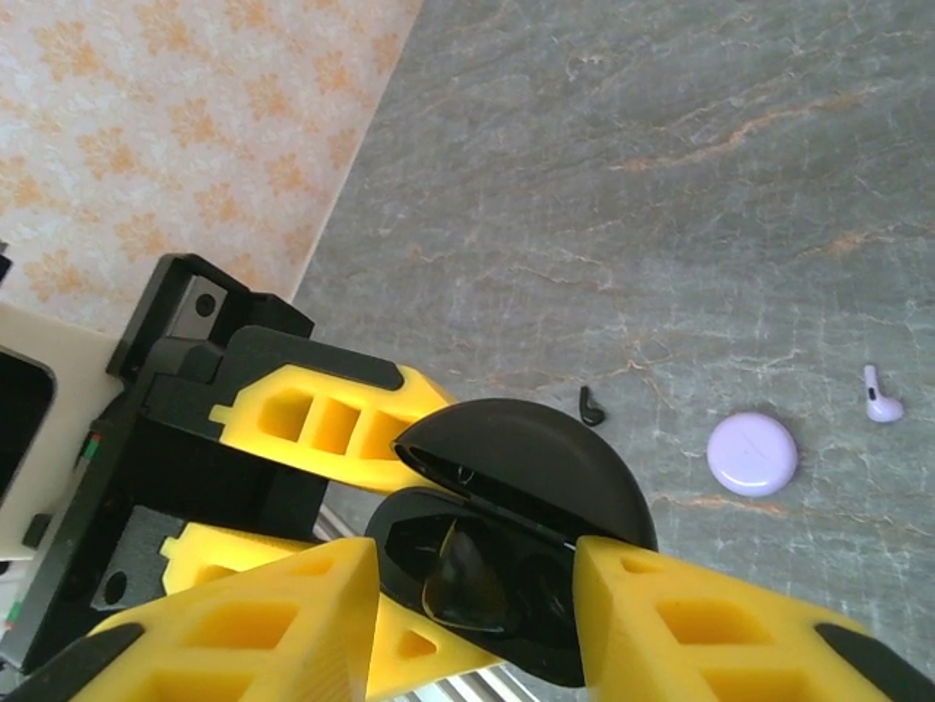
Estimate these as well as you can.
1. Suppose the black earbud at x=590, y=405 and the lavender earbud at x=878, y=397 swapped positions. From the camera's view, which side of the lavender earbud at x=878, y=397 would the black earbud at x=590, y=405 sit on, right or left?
right
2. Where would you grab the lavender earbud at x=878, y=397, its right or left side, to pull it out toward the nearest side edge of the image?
right
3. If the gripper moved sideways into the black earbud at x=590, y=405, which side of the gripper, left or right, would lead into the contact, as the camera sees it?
right
